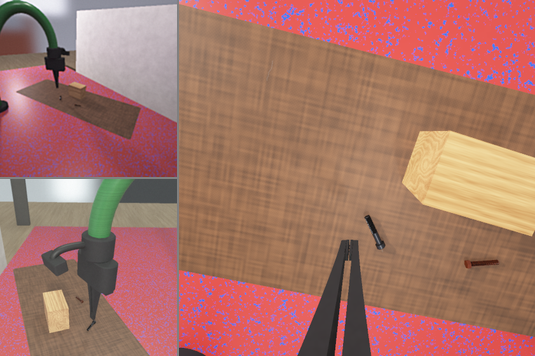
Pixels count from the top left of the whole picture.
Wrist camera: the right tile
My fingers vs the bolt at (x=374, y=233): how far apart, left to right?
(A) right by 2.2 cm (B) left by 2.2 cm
(A)

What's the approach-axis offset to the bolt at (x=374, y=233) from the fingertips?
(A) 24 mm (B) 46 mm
(B)

